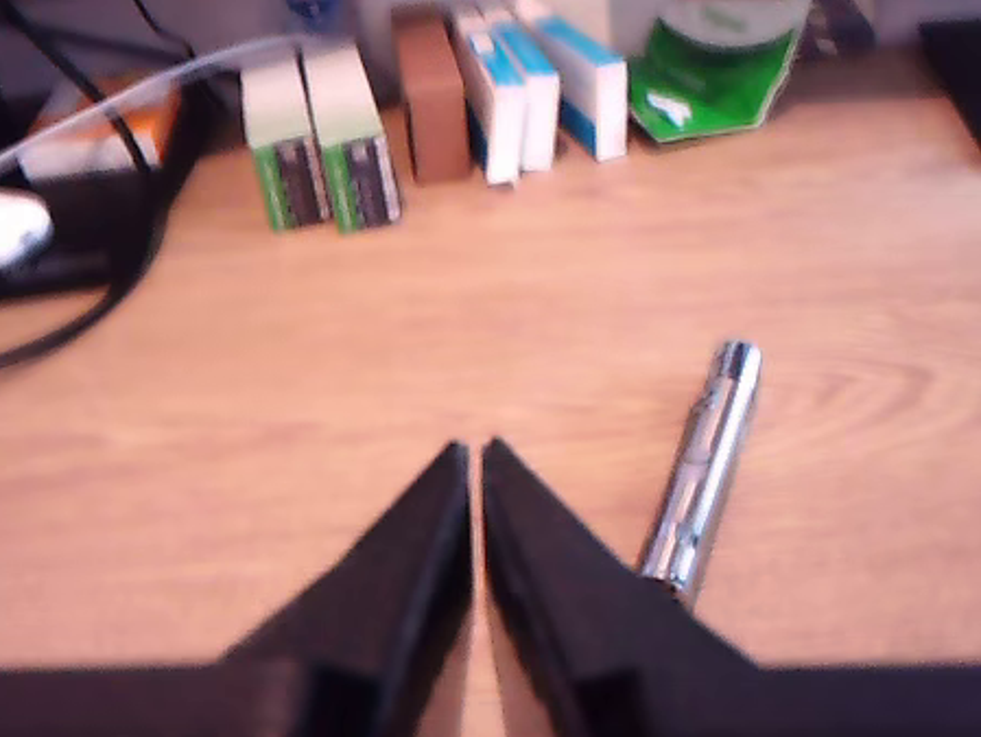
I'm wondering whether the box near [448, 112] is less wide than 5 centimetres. Yes.
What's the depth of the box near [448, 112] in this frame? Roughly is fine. 49 centimetres.
